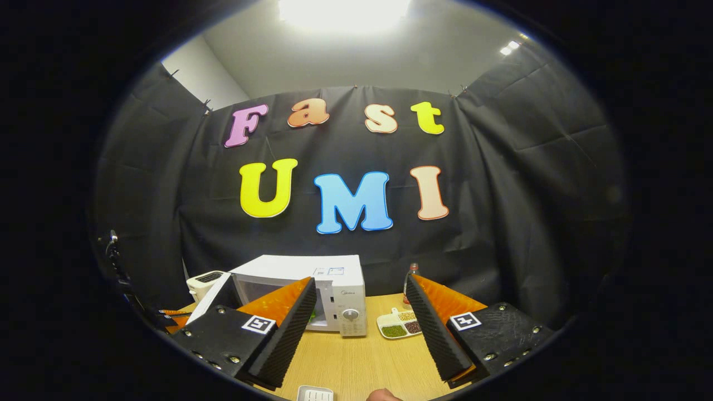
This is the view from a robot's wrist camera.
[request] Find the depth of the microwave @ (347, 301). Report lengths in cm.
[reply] 39.3cm
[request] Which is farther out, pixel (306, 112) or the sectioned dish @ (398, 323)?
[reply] pixel (306, 112)
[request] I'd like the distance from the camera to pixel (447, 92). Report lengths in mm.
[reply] 956mm
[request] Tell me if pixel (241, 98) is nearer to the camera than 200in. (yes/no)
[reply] yes
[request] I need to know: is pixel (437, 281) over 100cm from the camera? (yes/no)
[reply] no
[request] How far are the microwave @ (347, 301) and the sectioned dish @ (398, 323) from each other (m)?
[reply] 0.230m
